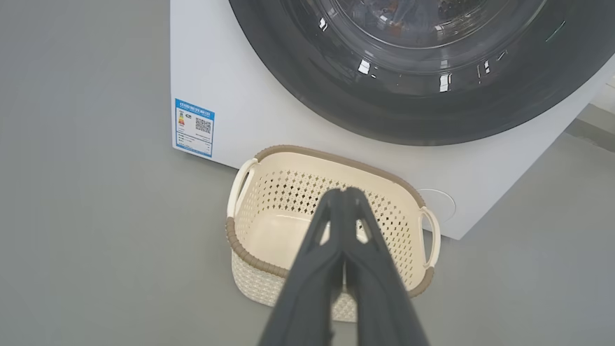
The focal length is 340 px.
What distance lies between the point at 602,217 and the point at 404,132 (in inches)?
32.73

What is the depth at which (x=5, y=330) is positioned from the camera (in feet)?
1.390

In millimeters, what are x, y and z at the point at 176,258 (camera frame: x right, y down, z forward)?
(-183, 119, 524)

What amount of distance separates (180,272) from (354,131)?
0.311 metres

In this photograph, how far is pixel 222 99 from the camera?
52.7 centimetres

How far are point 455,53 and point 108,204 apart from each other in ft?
1.801

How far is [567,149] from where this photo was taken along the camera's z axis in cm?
109.8

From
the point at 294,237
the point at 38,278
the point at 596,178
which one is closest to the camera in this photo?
the point at 38,278

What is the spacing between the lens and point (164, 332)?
1.496 ft

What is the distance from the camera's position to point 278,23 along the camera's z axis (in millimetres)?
398

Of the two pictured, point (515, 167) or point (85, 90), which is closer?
point (515, 167)

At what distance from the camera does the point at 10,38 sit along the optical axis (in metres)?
0.708

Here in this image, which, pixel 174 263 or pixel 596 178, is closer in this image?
pixel 174 263

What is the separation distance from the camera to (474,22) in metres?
0.387

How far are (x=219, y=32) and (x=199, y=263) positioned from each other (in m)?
0.325

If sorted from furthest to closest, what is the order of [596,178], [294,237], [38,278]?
[596,178] → [294,237] → [38,278]

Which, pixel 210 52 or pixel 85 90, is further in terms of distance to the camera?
pixel 85 90

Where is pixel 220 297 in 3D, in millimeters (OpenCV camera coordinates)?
(-116, 168, 499)

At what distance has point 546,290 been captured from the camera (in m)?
0.632

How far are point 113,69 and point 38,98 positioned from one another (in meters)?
0.143

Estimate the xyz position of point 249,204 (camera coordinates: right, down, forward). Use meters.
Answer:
(-0.084, 0.047, 0.531)

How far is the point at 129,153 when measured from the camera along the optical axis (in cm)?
62.1

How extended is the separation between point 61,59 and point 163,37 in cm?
20.9
